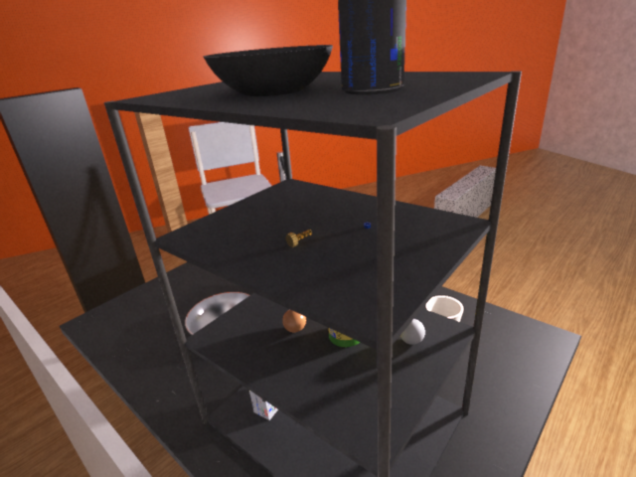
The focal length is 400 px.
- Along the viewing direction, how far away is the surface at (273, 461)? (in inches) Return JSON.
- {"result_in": 27.2}
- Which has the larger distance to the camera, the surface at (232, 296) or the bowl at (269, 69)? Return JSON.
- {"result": "surface at (232, 296)"}
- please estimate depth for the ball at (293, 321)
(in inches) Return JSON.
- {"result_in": 26.1}
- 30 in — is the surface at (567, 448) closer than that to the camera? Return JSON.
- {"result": false}
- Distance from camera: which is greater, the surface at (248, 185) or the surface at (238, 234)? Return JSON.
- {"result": "surface at (248, 185)"}
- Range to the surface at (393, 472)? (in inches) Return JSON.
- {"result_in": 26.0}
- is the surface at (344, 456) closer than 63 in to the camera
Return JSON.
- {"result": true}
